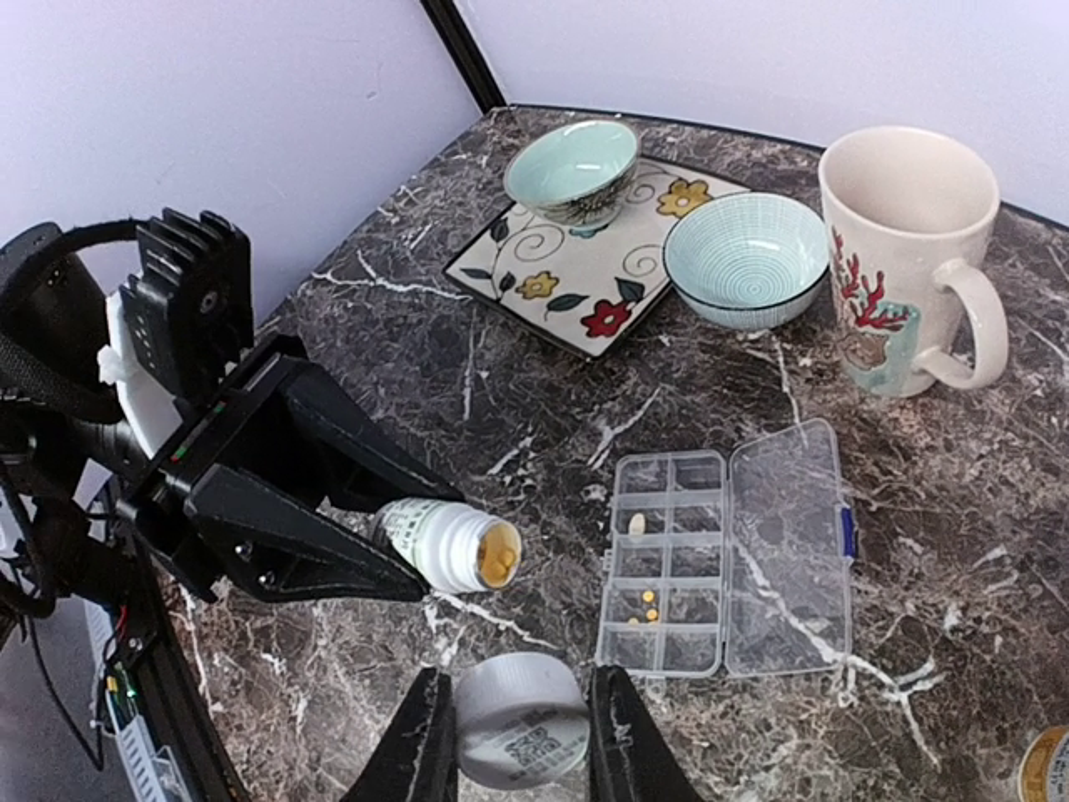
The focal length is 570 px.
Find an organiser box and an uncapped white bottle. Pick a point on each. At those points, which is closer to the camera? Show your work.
Organiser box: at (725, 533), depth ≈ 30.1 cm
Uncapped white bottle: at (460, 548), depth ≈ 16.2 cm
Depths: 16.2 < 30.1
Closer to the camera: uncapped white bottle
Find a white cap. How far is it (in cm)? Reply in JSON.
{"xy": [521, 741], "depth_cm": 8.4}
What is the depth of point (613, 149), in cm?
45.2
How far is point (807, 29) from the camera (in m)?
0.373
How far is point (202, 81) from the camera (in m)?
0.519
